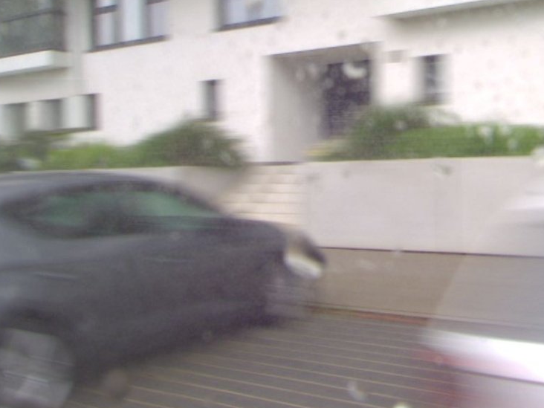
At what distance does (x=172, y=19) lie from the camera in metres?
17.1

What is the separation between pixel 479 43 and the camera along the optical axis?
12.3 metres

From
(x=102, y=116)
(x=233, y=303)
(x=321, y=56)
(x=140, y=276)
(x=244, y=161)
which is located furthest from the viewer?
(x=102, y=116)

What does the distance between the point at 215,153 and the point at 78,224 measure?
9.27m

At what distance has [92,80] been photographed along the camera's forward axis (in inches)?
747

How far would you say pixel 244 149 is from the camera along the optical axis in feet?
50.2

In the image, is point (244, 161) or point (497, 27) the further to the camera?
point (244, 161)

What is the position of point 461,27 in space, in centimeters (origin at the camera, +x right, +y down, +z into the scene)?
(334, -299, 1247)

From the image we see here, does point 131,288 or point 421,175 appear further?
point 421,175

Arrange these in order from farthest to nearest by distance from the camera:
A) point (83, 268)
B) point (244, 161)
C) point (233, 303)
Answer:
point (244, 161)
point (233, 303)
point (83, 268)

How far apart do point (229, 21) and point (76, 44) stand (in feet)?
16.2

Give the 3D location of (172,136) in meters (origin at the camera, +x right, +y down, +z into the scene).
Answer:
(-1.86, -1.26, 14.33)

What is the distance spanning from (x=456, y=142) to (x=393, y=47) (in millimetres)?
3619

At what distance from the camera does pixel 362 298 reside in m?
7.24

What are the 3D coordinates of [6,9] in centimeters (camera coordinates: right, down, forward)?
(-706, -506, 2072)

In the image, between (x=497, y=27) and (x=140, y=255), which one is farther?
(x=497, y=27)

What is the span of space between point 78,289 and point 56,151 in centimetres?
1195

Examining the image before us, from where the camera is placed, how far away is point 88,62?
19074 millimetres

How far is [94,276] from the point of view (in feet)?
16.3

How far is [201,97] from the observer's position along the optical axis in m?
16.6

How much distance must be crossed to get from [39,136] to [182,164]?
195 inches

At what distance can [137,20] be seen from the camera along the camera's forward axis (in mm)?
18208

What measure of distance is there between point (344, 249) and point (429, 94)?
12.4 feet
